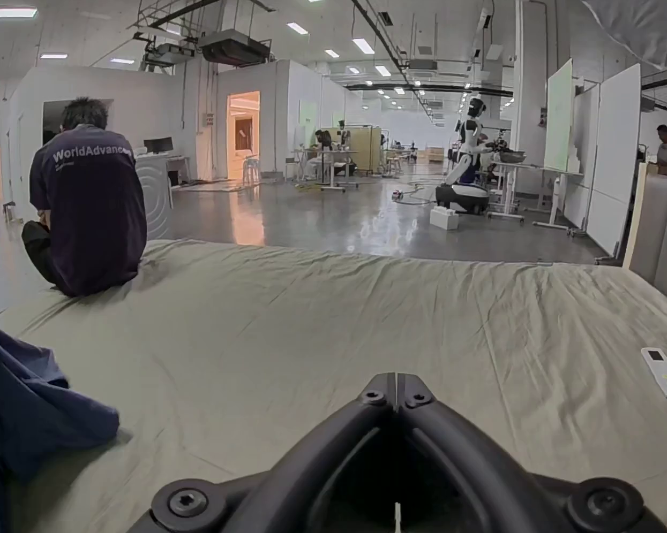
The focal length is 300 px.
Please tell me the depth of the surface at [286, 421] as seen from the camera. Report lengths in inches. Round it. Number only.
15
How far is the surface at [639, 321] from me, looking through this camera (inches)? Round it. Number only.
18
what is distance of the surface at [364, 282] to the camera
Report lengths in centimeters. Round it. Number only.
80
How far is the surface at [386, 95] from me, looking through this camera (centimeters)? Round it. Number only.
656
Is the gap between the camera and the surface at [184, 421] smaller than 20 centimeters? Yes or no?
no
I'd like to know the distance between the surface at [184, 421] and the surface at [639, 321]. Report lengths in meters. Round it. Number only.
0.93
